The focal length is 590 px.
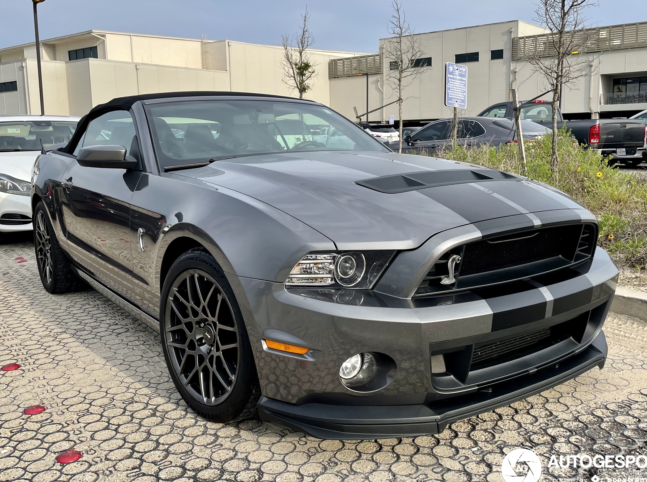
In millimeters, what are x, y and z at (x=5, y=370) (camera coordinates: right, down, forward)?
(-1788, 731, 3289)

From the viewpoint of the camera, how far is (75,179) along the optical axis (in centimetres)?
404

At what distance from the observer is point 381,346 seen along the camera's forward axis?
206cm

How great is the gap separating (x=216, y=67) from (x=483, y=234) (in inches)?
1996

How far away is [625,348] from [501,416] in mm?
1296

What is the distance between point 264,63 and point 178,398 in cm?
4949

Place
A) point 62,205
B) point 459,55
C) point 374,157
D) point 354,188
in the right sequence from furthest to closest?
1. point 459,55
2. point 62,205
3. point 374,157
4. point 354,188

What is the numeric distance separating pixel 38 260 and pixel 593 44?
38232 mm

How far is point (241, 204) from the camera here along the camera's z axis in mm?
2443

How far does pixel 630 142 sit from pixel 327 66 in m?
42.0

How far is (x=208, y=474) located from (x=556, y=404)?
165cm

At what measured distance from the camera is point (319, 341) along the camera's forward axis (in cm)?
208

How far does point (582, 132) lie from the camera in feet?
45.2

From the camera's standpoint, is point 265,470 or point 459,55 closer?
point 265,470

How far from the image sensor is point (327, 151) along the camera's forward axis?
357cm

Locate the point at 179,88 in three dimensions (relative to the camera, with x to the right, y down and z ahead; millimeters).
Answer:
(-10368, -10952, 42097)

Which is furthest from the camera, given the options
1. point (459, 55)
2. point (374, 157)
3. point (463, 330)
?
point (459, 55)

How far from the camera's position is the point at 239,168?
9.63ft

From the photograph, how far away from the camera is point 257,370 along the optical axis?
88.2 inches

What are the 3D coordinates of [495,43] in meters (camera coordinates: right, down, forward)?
(12.05, -13.86, 40.96)

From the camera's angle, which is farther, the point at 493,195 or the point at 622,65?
the point at 622,65

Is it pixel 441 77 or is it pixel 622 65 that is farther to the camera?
pixel 441 77

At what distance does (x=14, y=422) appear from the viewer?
8.78 ft
